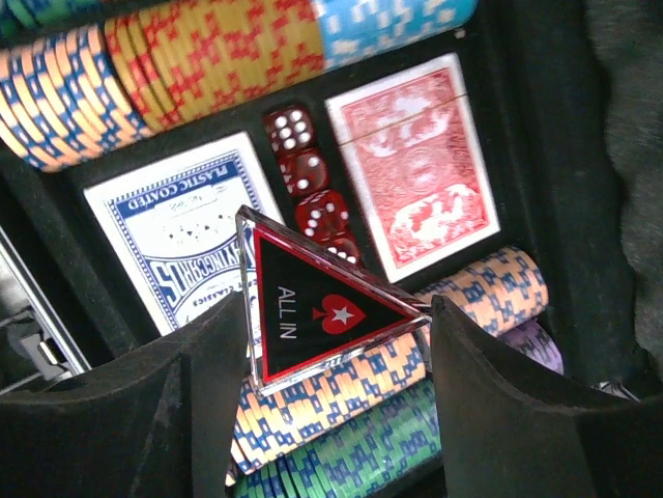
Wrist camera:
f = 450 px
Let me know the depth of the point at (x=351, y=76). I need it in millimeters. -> Roughly 191 millimeters.
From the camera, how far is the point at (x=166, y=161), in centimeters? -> Roughly 17.8 centimeters.
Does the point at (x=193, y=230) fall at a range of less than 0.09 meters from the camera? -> No.
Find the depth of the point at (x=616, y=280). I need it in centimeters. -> Roughly 21.7 centimeters.
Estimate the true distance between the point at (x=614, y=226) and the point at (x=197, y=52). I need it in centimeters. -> Roughly 19.8 centimeters.
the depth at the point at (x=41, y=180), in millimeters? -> Roughly 157 millimeters.
